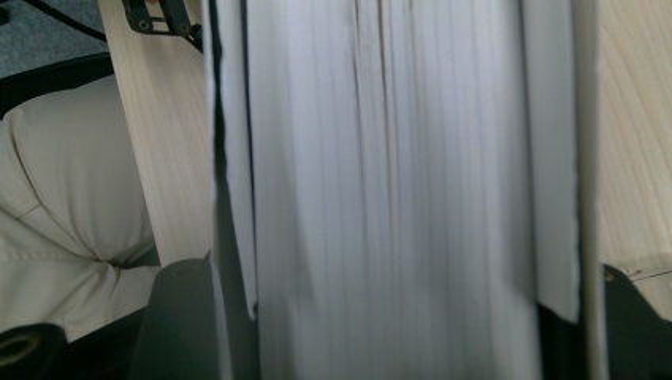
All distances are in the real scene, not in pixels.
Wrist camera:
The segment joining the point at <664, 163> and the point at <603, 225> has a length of 2.5 inches.
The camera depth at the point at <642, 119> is 9.8 inches.
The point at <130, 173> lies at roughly 13.4 inches from the camera.
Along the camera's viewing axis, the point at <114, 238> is 13.9 inches out.
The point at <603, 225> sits 9.6 inches from the camera.
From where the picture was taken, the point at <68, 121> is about 13.1 inches away.
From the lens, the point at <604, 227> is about 9.6 inches away.
